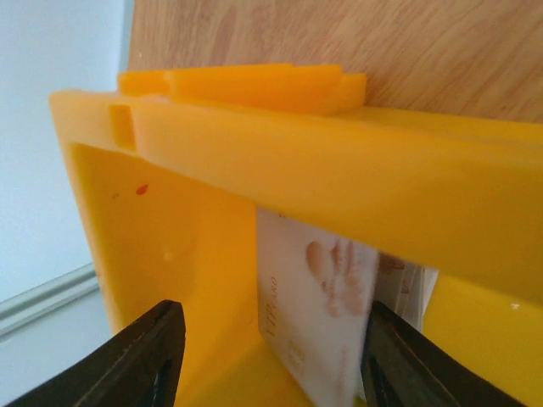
[request] How do the point at [355, 58] and the point at [389, 199] compare, which is closer to the camera?
[reply] the point at [389, 199]
[request] Which has more distance from the camera: the point at [125, 193] or the point at [20, 54]?
[reply] the point at [20, 54]
[request] I want to know how far the point at [153, 300] is from the camera. Give it in mm. No need to be exact.
[reply] about 99 mm
[request] How far from the camera would you say the point at [313, 88] is (mm)? No need to be exact.
[reply] about 84 mm
[request] Less than 200 mm between the lens and the point at [342, 330]? Answer yes or no.
[reply] yes
